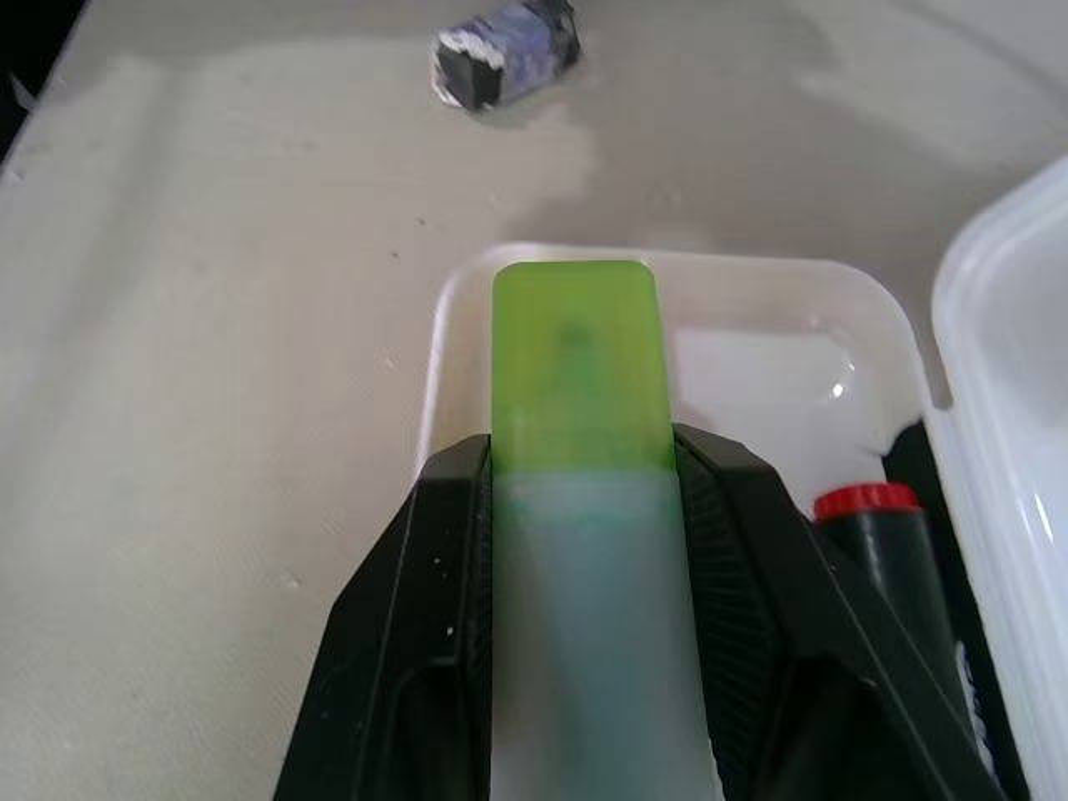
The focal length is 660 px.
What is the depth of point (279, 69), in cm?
18.8
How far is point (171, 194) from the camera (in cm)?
16.6
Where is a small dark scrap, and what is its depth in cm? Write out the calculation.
Location: (503, 49)
Edges: (433, 83), (576, 28)
Size in pixels = sqrt((576 - 433)^2 + (83 - 28)^2) = 153 px
True size: about 4.3 cm
Depth = focal length * true size / size in pixels = 660 * 4.3 / 153 = 18.5 cm
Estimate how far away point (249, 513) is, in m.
0.128
